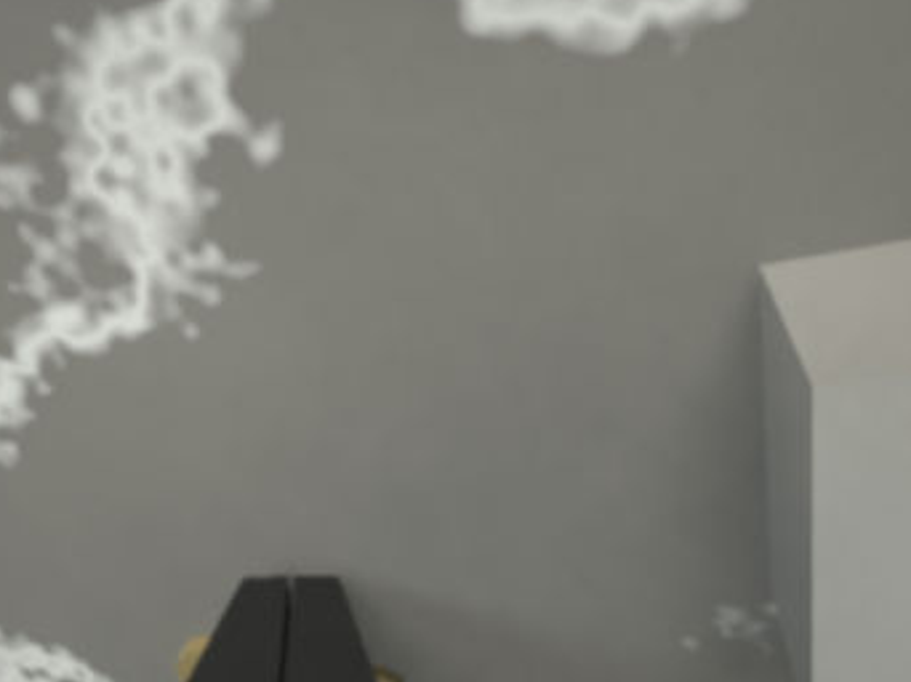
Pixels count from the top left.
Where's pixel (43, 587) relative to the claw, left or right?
Left.
